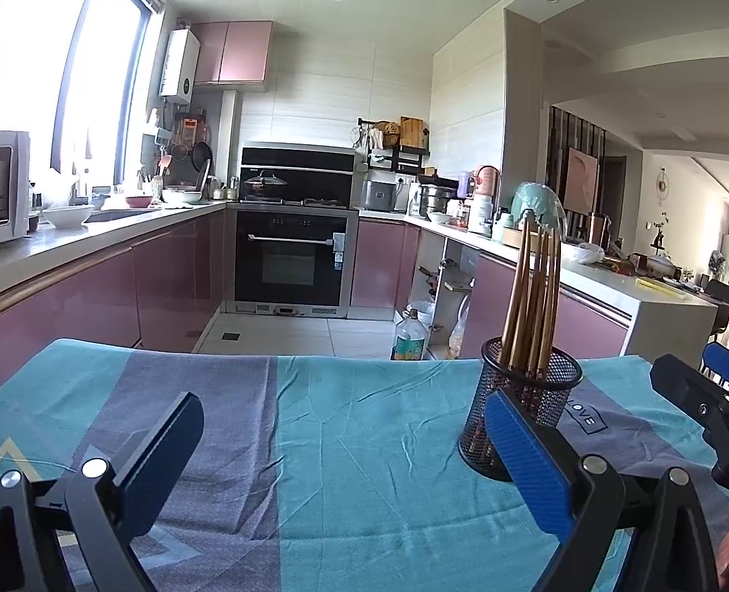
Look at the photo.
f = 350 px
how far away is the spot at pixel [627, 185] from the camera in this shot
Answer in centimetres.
324.4 centimetres, roughly.
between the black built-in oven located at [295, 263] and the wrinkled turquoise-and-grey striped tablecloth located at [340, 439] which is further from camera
The black built-in oven sits farther back.
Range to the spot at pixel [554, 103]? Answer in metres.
Approximately 2.728 metres.
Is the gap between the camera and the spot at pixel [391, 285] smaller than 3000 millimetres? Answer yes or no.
Yes.
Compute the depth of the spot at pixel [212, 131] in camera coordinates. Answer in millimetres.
About 2375 millimetres from the camera.
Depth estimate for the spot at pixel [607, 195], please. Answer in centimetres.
328.1 centimetres from the camera.
